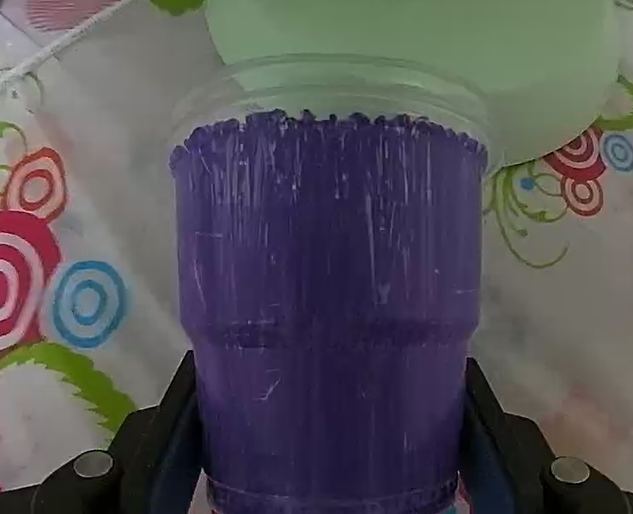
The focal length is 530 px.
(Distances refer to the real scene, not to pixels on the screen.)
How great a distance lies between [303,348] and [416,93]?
0.156ft

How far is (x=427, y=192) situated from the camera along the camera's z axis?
0.291 feet

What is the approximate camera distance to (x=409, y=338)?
0.088 metres

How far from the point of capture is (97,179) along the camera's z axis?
172 mm

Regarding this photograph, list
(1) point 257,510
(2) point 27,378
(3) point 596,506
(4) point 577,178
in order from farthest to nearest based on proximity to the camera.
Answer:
(4) point 577,178
(2) point 27,378
(1) point 257,510
(3) point 596,506

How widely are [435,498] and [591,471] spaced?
31mm

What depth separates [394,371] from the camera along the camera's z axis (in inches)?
3.44

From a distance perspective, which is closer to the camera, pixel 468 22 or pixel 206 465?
pixel 206 465

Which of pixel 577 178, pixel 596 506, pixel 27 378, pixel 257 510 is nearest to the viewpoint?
pixel 596 506

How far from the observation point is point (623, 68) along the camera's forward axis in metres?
0.190

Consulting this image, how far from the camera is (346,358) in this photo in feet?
0.280

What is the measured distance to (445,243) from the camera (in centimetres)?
9.2

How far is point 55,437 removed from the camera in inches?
5.67

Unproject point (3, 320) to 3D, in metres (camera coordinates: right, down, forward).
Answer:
(-0.106, 0.023, 0.156)

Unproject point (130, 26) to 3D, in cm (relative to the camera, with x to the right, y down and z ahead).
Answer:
(-7.8, -9.5, 19.4)

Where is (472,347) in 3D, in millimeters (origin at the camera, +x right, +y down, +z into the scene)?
(47, 28, 154)

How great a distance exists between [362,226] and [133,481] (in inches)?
2.22

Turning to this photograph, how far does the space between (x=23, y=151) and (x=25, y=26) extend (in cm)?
7.1

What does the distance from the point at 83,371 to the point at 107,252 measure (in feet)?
0.130

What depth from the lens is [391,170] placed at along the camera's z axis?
8.6cm

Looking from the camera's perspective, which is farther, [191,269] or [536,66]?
[536,66]

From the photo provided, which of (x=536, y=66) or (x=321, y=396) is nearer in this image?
(x=321, y=396)

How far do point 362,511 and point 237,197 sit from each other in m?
0.060
